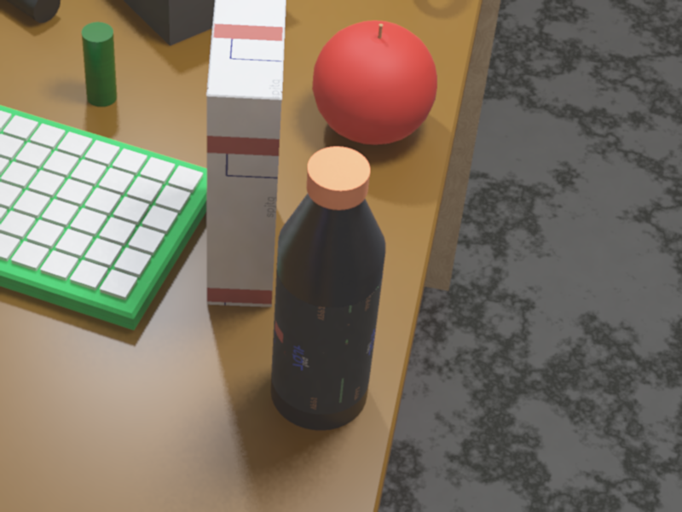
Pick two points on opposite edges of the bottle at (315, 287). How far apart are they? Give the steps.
True size ≈ 5.4 cm
Endpoints: (275, 285), (380, 291)
Apparent size = √((380 − 275)² + (291 − 285)²) = 105 px
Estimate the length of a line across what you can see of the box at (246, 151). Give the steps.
True size ≈ 3.8 cm
Endpoints: (207, 150), (278, 153)
Apparent size = √((278 − 207)² + (153 − 150)²) = 71 px
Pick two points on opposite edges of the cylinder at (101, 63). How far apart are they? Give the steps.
True size ≈ 2.0 cm
Endpoints: (84, 65), (115, 63)
Apparent size = √((115 − 84)² + (65 − 63)²) = 31 px
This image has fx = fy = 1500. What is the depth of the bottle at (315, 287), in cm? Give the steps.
Distance = focal length × true size ÷ apparent size = 1500 × 5.4 ÷ 105 = 77.1 cm
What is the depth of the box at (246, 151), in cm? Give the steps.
Distance = focal length × true size ÷ apparent size = 1500 × 3.8 ÷ 71 = 80.3 cm
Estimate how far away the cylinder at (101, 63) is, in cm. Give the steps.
Distance = focal length × true size ÷ apparent size = 1500 × 2.0 ÷ 31 = 96.8 cm
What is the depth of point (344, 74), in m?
0.94
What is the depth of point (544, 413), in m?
1.88
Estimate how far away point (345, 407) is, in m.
0.82
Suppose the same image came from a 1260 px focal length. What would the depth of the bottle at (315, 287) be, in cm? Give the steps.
Distance = focal length × true size ÷ apparent size = 1260 × 5.4 ÷ 105 = 64.8 cm
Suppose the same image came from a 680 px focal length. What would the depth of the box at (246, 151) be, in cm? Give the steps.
Distance = focal length × true size ÷ apparent size = 680 × 3.8 ÷ 71 = 36.4 cm
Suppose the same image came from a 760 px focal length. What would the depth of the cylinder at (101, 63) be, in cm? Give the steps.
Distance = focal length × true size ÷ apparent size = 760 × 2.0 ÷ 31 = 49.0 cm
